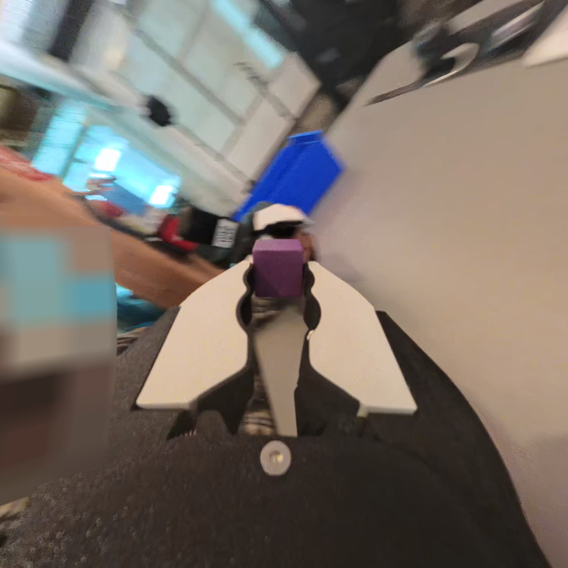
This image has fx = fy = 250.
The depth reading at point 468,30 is 1.5 ft.
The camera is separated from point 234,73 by 14.0 ft.
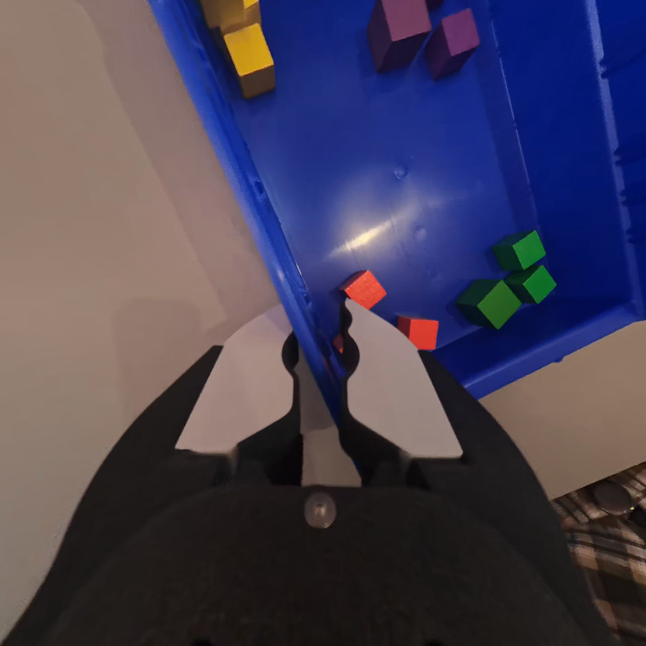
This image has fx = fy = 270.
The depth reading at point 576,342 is 0.6 ft.
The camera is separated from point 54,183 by 0.5 ft.
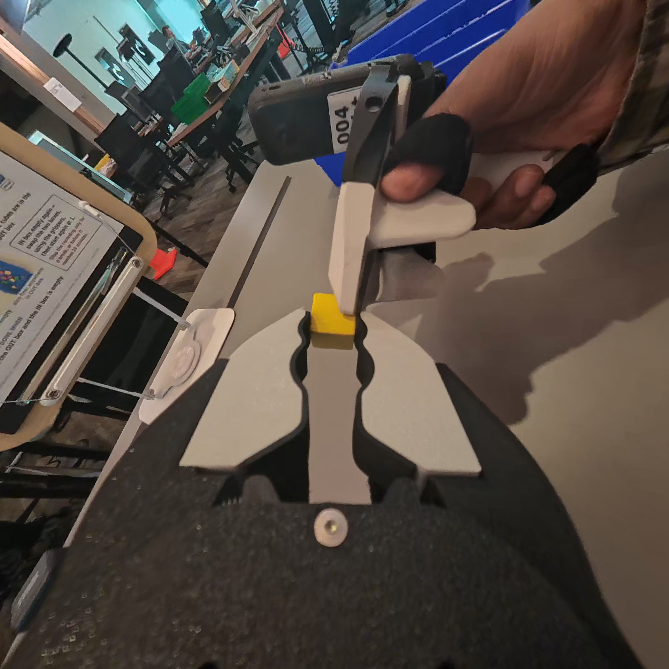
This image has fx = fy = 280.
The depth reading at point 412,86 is 0.6 ft.
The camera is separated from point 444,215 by 0.4 ft.
